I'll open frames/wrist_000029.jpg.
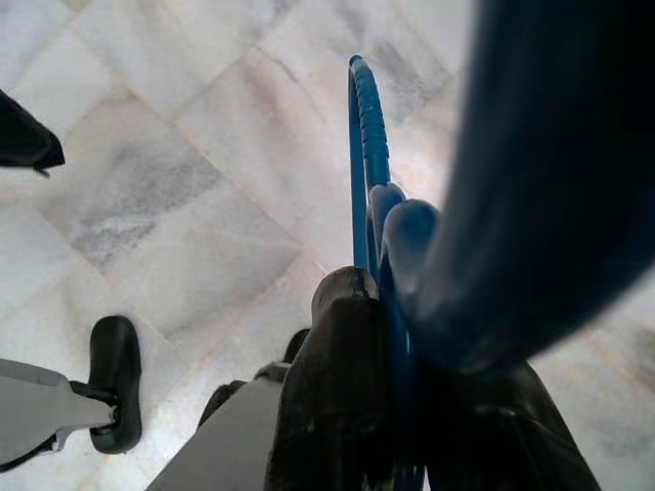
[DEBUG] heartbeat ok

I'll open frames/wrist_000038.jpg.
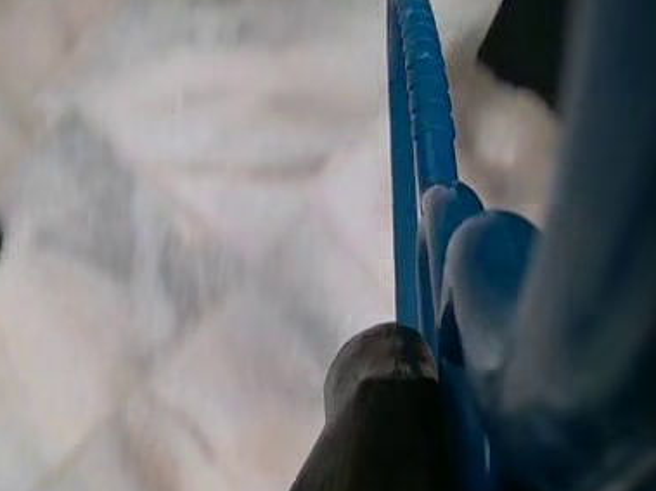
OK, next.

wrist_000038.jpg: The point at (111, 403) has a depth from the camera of 67.1 cm.
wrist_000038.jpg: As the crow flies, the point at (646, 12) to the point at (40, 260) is 71.3 cm.
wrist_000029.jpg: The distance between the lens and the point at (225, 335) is 64.7 cm.
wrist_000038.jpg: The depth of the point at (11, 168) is 75.0 cm.
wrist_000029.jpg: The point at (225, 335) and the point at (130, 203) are 26.9 cm apart.
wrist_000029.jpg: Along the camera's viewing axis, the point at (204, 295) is 65.7 cm out.
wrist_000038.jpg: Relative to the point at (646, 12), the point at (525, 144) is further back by 64.6 cm.
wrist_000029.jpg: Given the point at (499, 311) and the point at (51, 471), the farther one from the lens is the point at (51, 471).
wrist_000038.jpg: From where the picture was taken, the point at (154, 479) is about 64.9 cm away.
